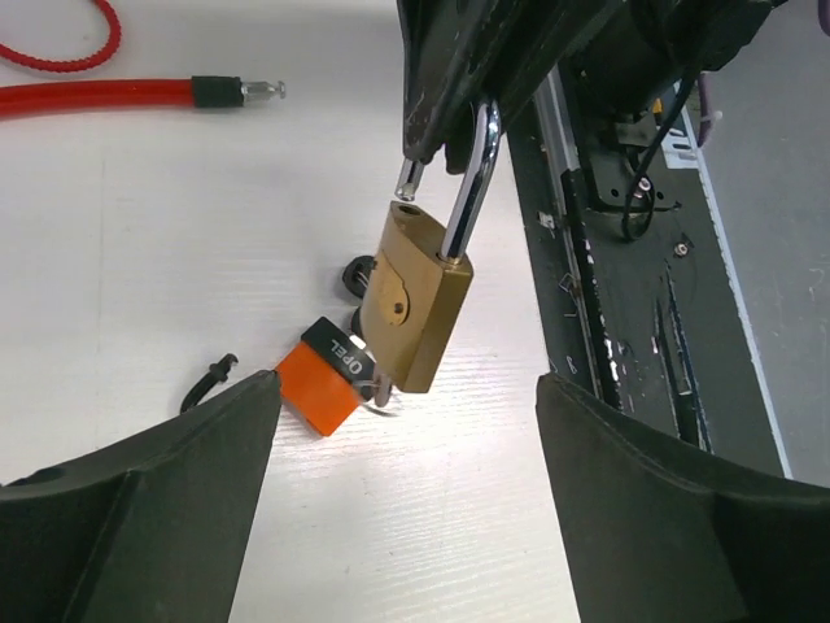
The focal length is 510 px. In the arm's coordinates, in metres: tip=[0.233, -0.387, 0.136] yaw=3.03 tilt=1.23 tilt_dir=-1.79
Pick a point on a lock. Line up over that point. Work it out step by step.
Lock: at (422, 273)
Spot straight below the gripper: (404, 382)
Gap right in the picture ≈ -0.005 m, after correcting for the viewing angle (in raw pixels, the point is right of the landing spot)
Gap up in the picture ≈ 0.023 m
Picture right, in the arm's axes = (cos(yaw), sin(yaw)) = (cos(3.03), sin(3.03)) = (-0.994, 0.111)
Picture up, in the arm's axes = (-sin(yaw), cos(yaw)) = (-0.111, -0.994)
Move = gap right × picture right + gap up × picture up = -0.005 × (-0.994, 0.111) + 0.023 × (-0.111, -0.994) = (0.002, -0.023) m
Target = tip + move = (0.233, -0.387) + (0.002, -0.023) = (0.235, -0.410) m
Length of the move = √(0.002² + (-0.023)²) = 0.023 m
Lined up before moving (within 0.02 m)? 0.023 ≥ 0.02, so no
